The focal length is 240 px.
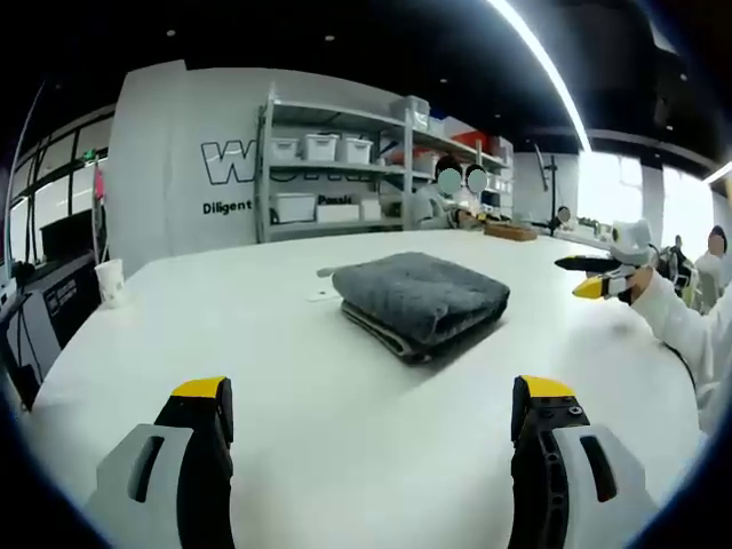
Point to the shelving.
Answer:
(342,172)

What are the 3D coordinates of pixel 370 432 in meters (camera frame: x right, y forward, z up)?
(-0.001, 0.143, -0.110)

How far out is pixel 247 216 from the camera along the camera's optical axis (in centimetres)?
223.1

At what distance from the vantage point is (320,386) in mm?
189

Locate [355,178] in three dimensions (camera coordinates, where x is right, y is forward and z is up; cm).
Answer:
(-19.4, 283.7, 117.4)

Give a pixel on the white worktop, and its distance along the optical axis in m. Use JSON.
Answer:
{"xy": [286, 379], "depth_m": 0.194}

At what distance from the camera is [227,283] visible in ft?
1.433

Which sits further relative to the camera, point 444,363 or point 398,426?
point 444,363

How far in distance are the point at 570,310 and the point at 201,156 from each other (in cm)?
276.6

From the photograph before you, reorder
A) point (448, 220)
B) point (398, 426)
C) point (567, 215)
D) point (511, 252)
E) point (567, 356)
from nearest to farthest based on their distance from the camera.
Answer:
point (398, 426)
point (567, 356)
point (511, 252)
point (448, 220)
point (567, 215)

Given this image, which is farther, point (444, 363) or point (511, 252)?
point (511, 252)

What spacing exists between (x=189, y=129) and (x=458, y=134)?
4.241 m

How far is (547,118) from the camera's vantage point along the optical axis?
2.883 m

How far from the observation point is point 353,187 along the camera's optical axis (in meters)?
2.859

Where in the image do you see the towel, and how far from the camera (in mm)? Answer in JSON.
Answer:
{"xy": [421, 301], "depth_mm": 216}

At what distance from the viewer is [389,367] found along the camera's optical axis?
217 mm

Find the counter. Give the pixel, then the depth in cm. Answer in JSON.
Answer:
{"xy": [342, 447], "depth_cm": 12.9}

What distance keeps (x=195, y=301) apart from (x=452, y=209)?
156.5cm

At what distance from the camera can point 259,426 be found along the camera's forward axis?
0.452 feet

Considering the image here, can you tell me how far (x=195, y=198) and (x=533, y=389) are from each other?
103.87 inches

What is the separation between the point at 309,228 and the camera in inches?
85.46
